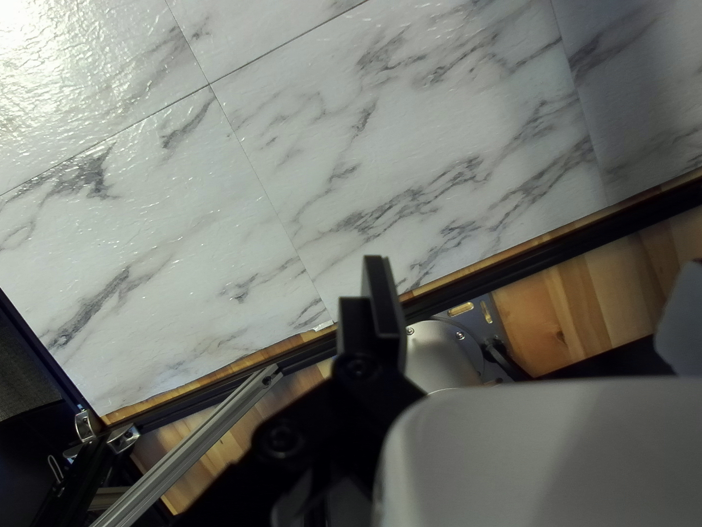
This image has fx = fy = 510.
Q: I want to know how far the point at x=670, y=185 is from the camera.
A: 53.7 centimeters
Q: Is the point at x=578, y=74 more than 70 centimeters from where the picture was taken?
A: No
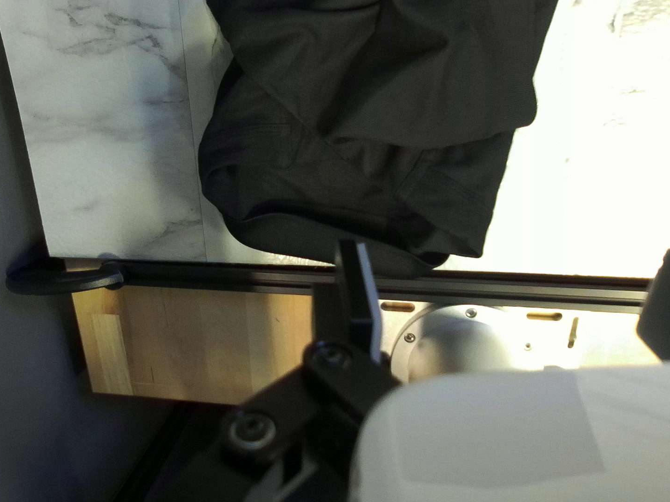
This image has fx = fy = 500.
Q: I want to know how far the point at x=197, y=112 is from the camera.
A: 39.8 centimeters
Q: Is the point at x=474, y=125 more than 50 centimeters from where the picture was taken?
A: No
